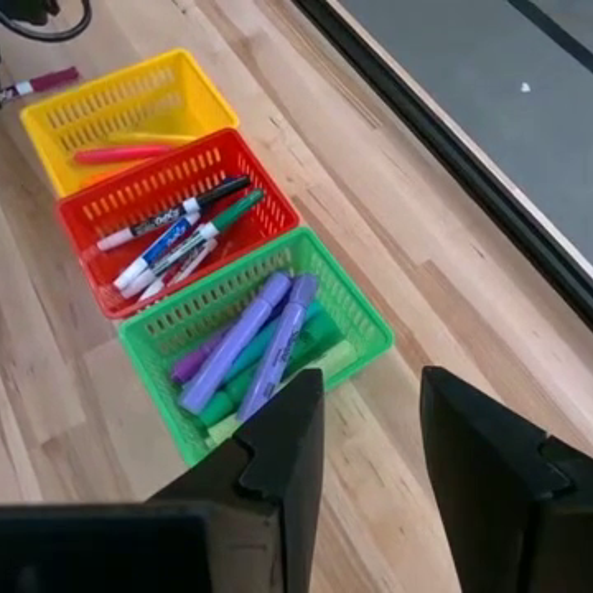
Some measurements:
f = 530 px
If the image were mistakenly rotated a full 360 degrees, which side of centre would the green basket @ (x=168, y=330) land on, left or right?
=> left
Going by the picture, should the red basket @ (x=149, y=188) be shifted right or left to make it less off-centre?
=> right
